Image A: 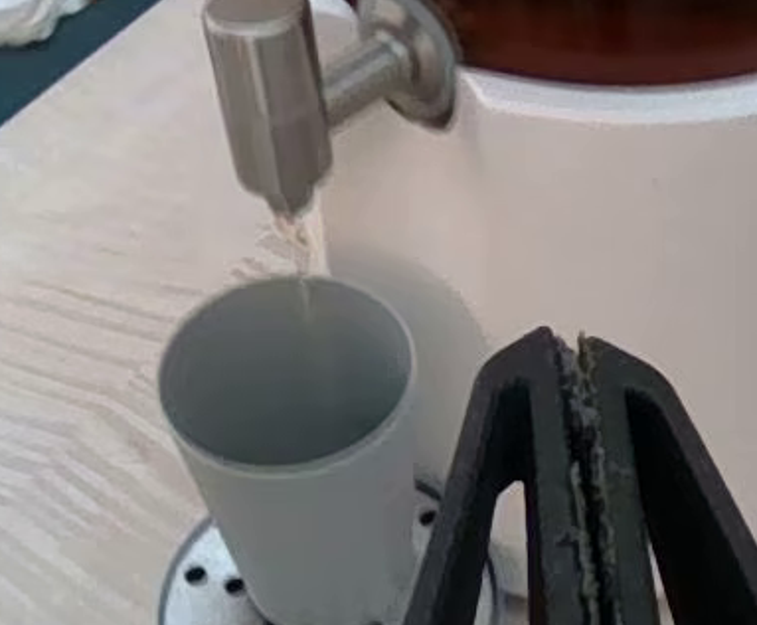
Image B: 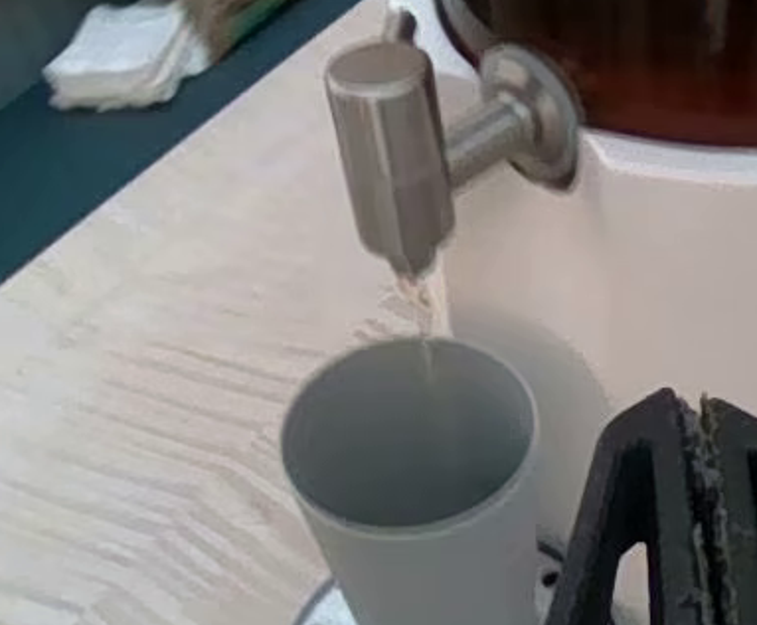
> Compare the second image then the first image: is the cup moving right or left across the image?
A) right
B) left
B
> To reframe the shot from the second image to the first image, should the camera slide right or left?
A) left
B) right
B
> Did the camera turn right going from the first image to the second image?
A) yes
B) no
B
